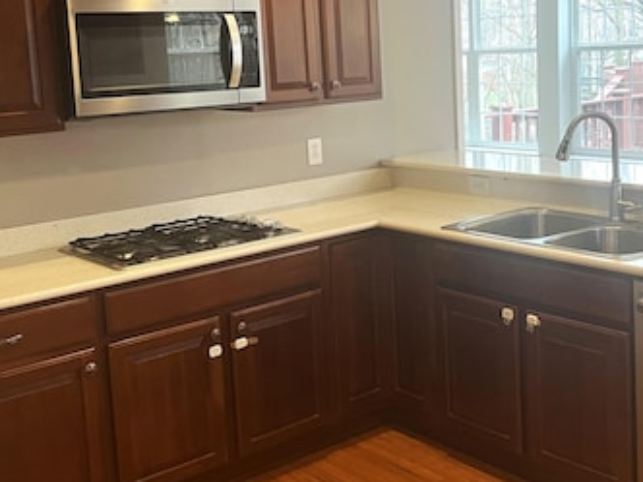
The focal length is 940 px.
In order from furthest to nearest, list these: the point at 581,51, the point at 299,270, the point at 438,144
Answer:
the point at 581,51 > the point at 438,144 > the point at 299,270

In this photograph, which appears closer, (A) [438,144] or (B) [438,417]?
(B) [438,417]

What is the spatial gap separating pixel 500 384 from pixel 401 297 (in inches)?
22.7

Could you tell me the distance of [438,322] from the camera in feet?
11.6

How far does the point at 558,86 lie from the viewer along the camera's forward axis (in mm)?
6762

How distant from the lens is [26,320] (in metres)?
2.85

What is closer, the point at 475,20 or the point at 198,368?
the point at 198,368

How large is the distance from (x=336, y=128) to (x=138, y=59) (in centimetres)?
124

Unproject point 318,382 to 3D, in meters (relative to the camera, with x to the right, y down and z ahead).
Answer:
(-0.01, 0.53, 3.59)

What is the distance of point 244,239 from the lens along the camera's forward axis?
337cm

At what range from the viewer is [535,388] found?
317 cm

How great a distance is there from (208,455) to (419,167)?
164cm

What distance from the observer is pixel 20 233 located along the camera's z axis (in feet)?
11.1

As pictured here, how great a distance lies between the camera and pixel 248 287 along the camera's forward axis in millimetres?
3320

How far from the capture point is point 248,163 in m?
3.95

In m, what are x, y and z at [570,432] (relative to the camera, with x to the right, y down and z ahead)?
(0.81, 0.63, 3.06)

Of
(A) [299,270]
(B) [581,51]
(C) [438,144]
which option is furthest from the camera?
(B) [581,51]

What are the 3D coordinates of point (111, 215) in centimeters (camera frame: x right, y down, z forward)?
(-79, -10, 360)

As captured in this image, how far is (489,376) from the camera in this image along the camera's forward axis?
11.0ft

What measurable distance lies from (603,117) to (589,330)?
75cm

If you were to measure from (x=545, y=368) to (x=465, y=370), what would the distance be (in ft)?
1.35

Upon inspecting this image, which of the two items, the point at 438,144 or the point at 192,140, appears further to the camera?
the point at 438,144

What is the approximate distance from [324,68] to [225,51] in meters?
0.53
